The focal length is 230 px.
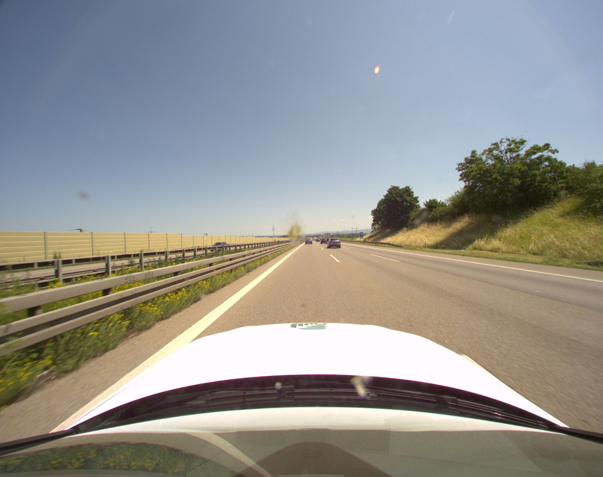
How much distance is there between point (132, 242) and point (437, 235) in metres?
46.4

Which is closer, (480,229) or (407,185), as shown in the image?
(480,229)

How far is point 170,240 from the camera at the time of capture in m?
45.2

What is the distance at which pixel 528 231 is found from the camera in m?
19.3

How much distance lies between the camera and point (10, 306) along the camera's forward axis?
2188 mm

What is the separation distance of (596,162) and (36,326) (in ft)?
123

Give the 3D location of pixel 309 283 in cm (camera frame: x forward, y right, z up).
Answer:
(758, 13, -153)

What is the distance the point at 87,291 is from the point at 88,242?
34654 mm

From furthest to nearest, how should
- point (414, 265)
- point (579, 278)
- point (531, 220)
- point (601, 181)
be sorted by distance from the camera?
point (531, 220), point (601, 181), point (414, 265), point (579, 278)

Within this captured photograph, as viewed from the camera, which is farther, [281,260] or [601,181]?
[601,181]

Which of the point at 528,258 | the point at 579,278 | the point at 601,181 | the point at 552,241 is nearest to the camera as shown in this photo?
the point at 579,278

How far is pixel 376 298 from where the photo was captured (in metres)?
5.55

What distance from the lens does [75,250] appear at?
26.8 meters

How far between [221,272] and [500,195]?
31242mm

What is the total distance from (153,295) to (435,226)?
42.7 metres

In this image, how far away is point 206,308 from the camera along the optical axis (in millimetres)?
4981

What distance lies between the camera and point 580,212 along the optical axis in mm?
17780

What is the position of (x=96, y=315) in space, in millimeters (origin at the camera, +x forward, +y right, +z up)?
(3287, -3047, -1120)

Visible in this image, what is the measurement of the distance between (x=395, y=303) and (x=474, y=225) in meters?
28.6

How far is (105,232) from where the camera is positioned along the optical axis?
3085cm

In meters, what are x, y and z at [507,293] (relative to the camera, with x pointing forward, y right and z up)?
(5.89, 5.27, -1.45)

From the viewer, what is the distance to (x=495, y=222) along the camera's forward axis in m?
25.5
